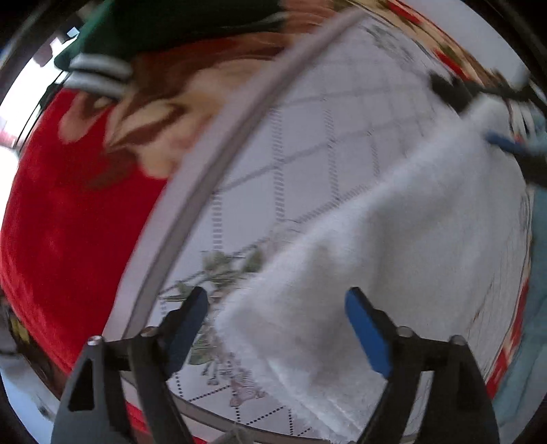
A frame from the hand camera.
Is the gap between the camera and point [266, 149] smaller than 40 cm? (yes/no)
yes

Distance of point [167, 238] from the lens in cm?
16.2

Compute the depth of point [162, 249] in camera coordinates. In cm, please.
16.0

In this photo, does point [160, 184] lie less than 30 cm from the point the shot was taken from? (yes/no)
yes

How far does point [133, 113] lie from the point of view of this shot in cm?
16.3

